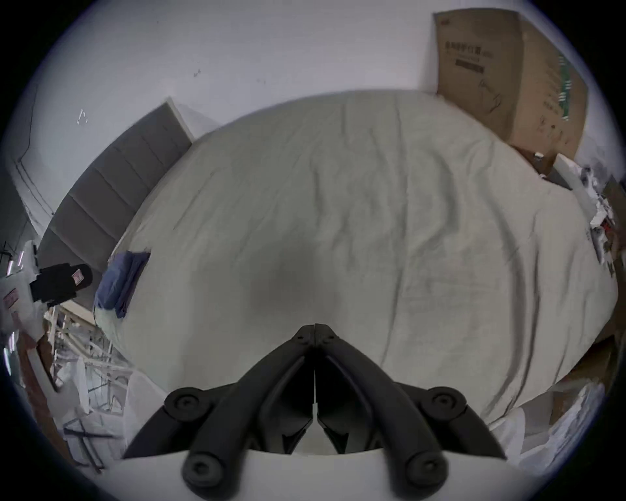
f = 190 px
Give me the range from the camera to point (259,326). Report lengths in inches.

8.0 in from the camera.

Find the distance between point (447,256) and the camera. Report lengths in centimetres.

The camera is 19.3 cm from point (447,256).

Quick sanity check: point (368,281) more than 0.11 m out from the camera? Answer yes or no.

yes

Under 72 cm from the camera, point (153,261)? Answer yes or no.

yes

